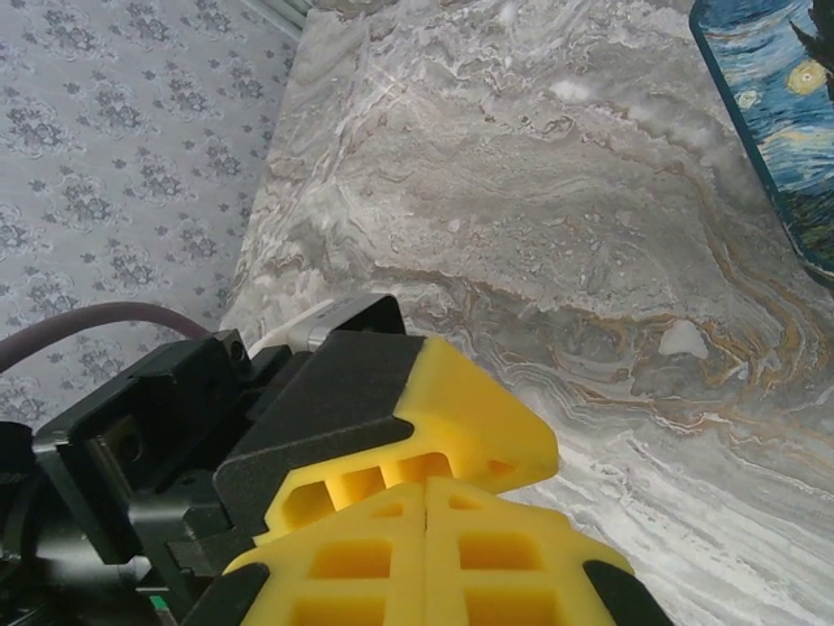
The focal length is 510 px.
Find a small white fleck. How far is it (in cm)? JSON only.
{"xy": [678, 342], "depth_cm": 23.8}
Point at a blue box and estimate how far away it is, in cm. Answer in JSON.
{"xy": [782, 116], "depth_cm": 16.1}
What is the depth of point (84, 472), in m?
0.10
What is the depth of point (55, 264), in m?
0.55
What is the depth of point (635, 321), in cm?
25.5
